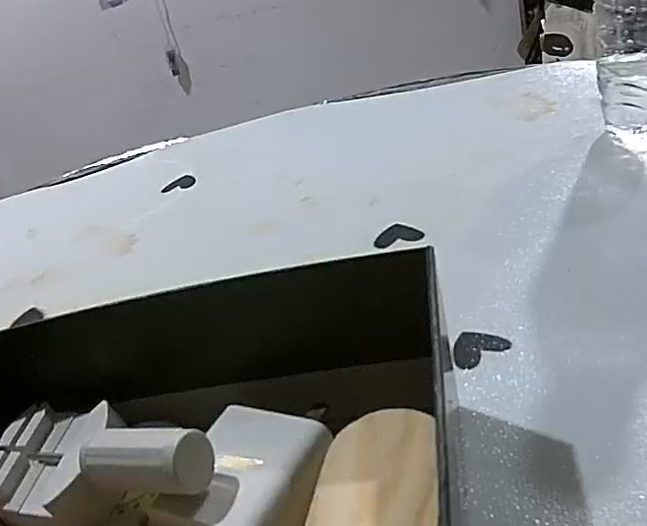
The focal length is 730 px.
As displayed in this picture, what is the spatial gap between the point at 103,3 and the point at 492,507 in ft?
3.885

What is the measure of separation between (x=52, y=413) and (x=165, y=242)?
210 mm

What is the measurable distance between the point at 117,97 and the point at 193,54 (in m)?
0.155

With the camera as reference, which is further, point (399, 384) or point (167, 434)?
point (399, 384)

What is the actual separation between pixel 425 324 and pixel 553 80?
1.308 ft

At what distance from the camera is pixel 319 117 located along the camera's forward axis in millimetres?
603

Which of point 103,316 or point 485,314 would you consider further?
point 485,314

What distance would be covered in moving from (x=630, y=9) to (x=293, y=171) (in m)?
0.249

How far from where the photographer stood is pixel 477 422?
0.843 feet

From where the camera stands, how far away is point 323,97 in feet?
4.090

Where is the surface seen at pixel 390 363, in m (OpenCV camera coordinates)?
(0.024, 0.035, 0.257)

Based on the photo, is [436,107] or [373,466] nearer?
[373,466]

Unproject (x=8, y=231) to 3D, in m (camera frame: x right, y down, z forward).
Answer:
(-0.271, -0.039, 0.592)

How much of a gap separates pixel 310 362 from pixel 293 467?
0.050m

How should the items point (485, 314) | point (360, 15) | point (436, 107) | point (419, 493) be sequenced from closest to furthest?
point (419, 493)
point (485, 314)
point (436, 107)
point (360, 15)

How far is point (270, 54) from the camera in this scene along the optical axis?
1219mm

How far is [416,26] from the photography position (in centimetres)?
119.0

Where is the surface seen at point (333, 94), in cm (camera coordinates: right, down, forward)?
(1.0, -29.1, 124.4)

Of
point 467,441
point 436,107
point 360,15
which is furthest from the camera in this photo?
point 360,15

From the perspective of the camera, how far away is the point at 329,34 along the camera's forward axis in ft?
3.937

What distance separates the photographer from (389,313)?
0.816ft

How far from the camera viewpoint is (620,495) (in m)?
0.211

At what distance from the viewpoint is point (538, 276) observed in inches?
13.06
